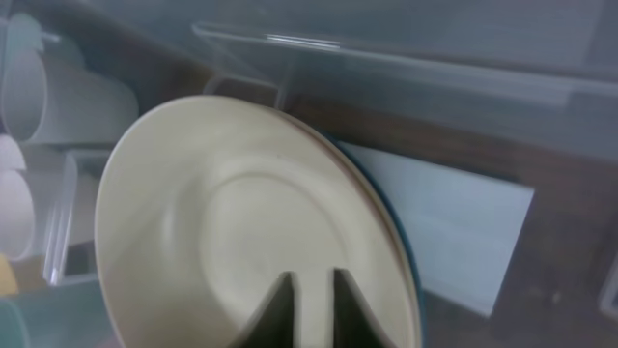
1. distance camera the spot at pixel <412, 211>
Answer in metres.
0.189
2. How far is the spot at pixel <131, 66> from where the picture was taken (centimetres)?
31.2
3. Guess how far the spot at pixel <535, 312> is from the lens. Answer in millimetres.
162
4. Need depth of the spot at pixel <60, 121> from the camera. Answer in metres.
0.253
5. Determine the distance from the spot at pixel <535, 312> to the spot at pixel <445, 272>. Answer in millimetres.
46
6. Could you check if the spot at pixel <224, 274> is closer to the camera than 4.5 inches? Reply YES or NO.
NO
